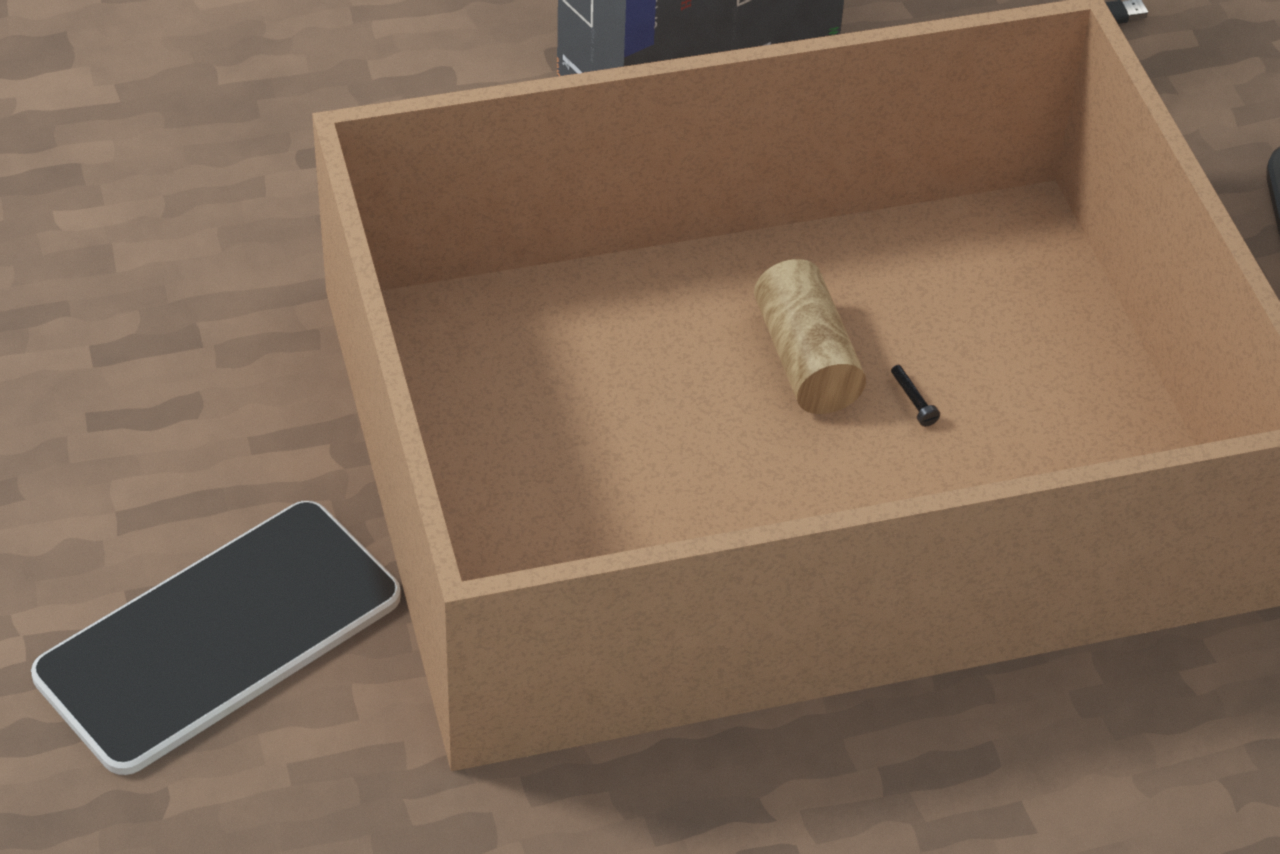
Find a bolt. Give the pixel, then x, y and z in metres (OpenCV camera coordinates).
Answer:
[916, 398], at (0.135, -0.014, 1.296)

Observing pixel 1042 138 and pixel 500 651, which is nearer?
pixel 500 651

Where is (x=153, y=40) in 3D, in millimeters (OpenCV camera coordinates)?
(-269, -214, 1469)

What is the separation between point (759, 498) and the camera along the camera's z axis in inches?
49.62

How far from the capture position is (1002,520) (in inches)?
44.24

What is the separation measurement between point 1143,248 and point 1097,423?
91 mm

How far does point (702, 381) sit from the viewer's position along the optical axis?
51.54 inches

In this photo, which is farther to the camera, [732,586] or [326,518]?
[326,518]

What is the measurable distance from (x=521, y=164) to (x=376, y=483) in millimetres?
175

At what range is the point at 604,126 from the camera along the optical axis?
4.263 feet

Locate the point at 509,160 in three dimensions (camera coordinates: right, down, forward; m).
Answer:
(-0.064, -0.130, 1.300)

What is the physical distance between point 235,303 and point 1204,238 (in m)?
0.478

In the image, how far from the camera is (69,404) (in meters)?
1.289

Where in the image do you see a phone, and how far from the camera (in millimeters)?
(214, 636), 1190 millimeters

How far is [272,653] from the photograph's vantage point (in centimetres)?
118.4

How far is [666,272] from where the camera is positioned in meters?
1.358

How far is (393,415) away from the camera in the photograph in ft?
3.720

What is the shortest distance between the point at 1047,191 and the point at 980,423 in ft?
0.568

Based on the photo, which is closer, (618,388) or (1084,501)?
(1084,501)
